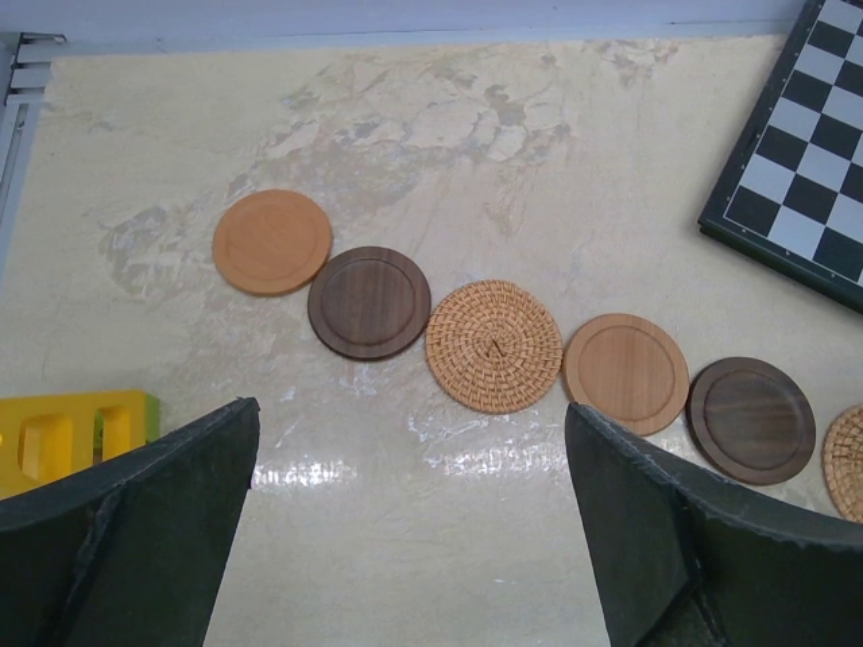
- Is the tan wood coaster @ (274,236) on the gripper's right or left side? Reply in plain English.
- To line up with the tan wood coaster @ (274,236), the gripper must shift left.
- Identify the one nearer the gripper fingertips: the dark coaster @ (747,410) or the yellow block. Reply in plain English.
- When the dark coaster @ (747,410) and the yellow block are compared by distance to the fingertips, the closer is the yellow block.
- Determine how far the end effector tips are from the chessboard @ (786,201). Reply in plain English.
- The gap between the jaw tips and the chessboard is about 40.2 cm.
- How far forward until the jaws are level with the tan wood coaster @ (274,236)? Reply in plain English.
- The axial distance from the jaws to the tan wood coaster @ (274,236) is 23.8 cm.
